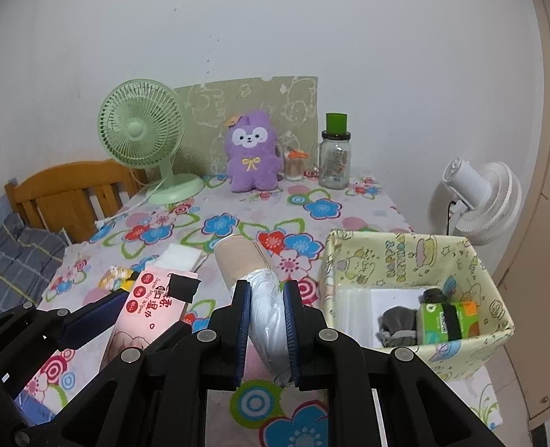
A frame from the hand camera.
- camera proximity the fabric box located at (x=408, y=256) vs the wrapped roll located at (x=264, y=308): the wrapped roll
- which farther the point at (x=81, y=183) vs the point at (x=167, y=207): the point at (x=81, y=183)
- camera proximity the point at (x=211, y=196) vs the point at (x=311, y=376): the point at (x=311, y=376)
- Distance (the fabric box located at (x=408, y=256), the wrapped roll located at (x=264, y=308)): 9 inches
- the point at (x=428, y=179) distance from lens: 29 inches
